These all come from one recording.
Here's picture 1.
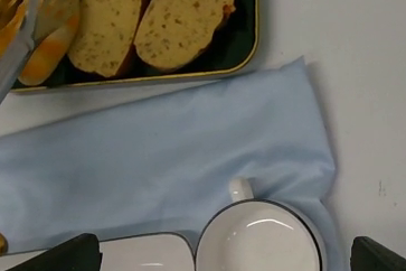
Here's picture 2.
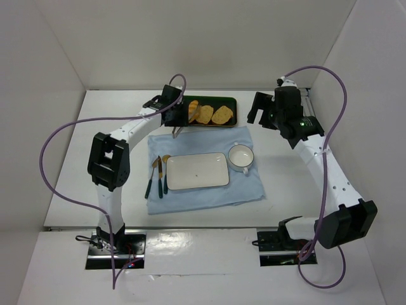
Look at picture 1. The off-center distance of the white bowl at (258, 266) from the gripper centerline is 2.1 cm right.
